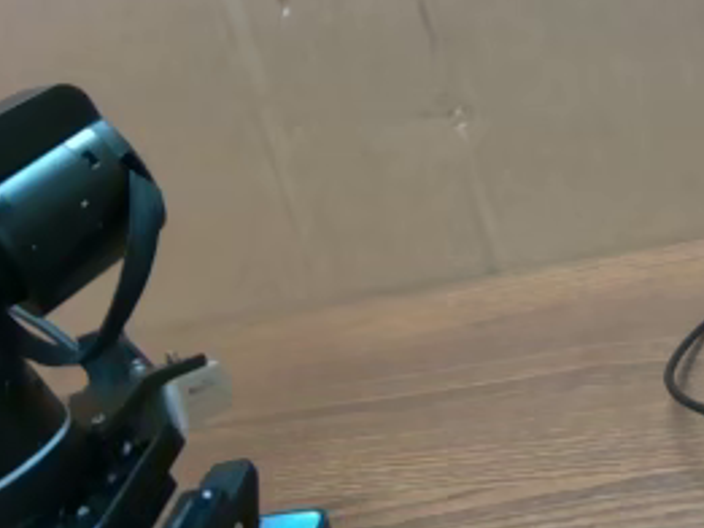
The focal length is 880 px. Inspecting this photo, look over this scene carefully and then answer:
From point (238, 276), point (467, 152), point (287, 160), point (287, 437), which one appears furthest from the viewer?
point (238, 276)

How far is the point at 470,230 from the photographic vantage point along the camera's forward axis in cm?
63.3

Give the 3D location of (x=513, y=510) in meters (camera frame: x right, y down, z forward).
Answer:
(0.075, 0.114, 0.392)

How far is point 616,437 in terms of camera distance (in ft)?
1.35

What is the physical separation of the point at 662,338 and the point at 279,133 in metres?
0.31

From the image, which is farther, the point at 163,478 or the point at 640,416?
the point at 640,416

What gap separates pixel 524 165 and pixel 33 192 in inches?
14.66

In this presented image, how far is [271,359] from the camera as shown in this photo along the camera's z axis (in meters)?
0.64

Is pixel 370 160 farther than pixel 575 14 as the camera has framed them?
Yes

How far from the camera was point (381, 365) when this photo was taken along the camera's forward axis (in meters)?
0.57

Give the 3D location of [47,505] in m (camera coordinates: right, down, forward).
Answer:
(-0.105, 0.084, 0.312)

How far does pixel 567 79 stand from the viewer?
22.28 inches

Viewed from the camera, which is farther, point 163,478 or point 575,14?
point 575,14

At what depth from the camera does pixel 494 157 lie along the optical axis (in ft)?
1.98

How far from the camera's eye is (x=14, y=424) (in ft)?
1.01

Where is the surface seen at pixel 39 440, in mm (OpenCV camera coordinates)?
(-108, 62, 313)

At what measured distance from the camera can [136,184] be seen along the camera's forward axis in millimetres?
325

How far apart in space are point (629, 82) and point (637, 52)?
1.9cm

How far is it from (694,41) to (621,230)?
0.14 meters

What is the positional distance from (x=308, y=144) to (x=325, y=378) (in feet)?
0.57

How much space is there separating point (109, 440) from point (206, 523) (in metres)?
0.06

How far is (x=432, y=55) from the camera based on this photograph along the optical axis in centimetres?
58.8

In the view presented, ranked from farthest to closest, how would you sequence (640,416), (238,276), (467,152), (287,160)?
(238,276)
(287,160)
(467,152)
(640,416)
